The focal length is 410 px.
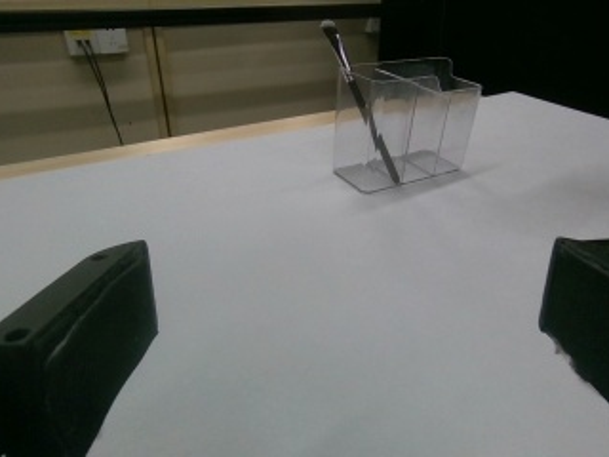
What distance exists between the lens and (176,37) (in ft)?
4.522

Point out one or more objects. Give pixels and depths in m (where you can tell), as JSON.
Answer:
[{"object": "clear divided holder", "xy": [408, 119]}, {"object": "thin dark brush", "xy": [360, 98], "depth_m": 0.340}]

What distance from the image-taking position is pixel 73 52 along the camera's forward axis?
3.986ft

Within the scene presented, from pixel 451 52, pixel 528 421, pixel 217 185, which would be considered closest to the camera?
pixel 528 421

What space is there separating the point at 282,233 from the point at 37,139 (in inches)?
51.19

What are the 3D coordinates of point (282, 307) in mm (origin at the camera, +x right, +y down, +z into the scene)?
(-13, 48, 252)

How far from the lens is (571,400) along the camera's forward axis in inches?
7.90

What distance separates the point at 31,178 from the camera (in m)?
0.383

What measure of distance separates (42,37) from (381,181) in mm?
1255

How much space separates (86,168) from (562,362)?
418 millimetres

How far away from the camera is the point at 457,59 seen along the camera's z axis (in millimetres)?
1404

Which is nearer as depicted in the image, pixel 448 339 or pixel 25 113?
pixel 448 339

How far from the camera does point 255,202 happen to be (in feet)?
1.175

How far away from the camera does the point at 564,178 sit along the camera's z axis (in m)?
0.417

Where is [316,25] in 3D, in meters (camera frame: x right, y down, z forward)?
(0.049, -0.806, 1.628)

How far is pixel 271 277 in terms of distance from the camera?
0.275m

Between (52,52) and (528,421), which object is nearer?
(528,421)

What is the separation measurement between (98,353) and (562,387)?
0.737 feet
